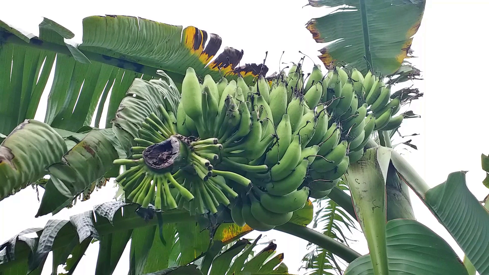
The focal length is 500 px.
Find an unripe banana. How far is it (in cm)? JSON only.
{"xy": [191, 95], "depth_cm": 112.9}
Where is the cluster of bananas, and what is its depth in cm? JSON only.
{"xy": [256, 142], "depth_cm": 115.3}
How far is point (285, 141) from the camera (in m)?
1.202
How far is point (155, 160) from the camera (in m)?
1.011
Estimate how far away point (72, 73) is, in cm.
172.6
